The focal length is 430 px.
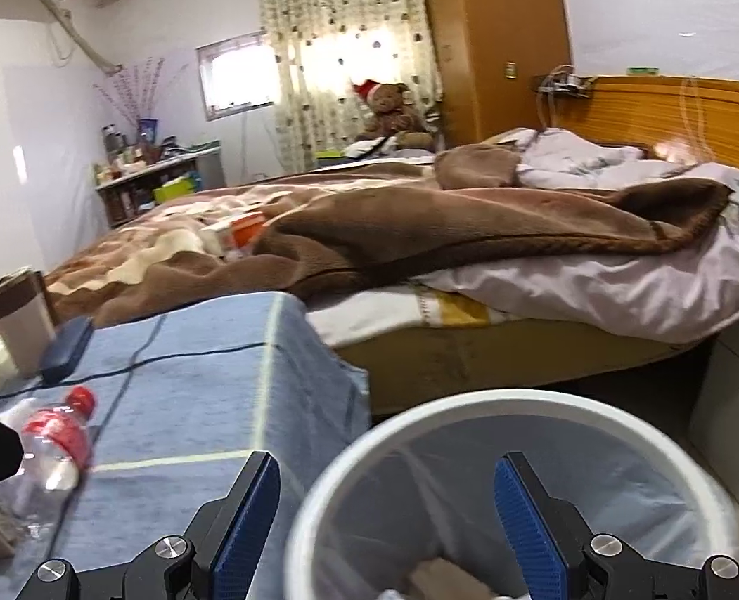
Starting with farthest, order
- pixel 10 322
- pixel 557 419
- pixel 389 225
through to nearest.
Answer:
pixel 389 225, pixel 10 322, pixel 557 419

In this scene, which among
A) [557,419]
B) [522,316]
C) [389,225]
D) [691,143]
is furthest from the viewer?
[691,143]

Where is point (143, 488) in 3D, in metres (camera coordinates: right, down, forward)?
(-0.163, 0.129, 0.257)

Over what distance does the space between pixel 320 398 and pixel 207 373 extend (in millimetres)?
143

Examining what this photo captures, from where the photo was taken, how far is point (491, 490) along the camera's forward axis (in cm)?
29.5

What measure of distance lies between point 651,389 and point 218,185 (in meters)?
2.56

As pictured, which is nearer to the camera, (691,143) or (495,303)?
(495,303)

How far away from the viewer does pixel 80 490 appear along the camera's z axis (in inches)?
10.09

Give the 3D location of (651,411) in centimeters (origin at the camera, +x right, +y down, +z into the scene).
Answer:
(69.6, 25.5, 87.8)

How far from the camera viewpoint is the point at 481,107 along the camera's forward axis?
6.193 feet

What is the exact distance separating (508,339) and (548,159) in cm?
96.9

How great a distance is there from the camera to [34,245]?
1643mm

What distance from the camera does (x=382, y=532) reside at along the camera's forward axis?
27.1 centimetres

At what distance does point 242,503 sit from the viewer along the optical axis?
0.09 meters

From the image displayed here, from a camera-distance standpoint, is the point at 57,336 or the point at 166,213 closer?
the point at 57,336

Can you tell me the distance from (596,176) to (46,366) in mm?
1324

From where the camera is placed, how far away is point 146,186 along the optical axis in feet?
7.87

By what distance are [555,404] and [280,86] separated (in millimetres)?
2695

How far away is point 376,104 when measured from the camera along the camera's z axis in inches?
98.90

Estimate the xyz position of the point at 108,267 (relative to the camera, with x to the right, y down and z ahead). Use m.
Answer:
(-0.659, -0.101, 0.957)

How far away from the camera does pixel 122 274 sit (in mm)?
887

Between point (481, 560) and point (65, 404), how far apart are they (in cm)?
38.9

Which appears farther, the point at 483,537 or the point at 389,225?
the point at 389,225
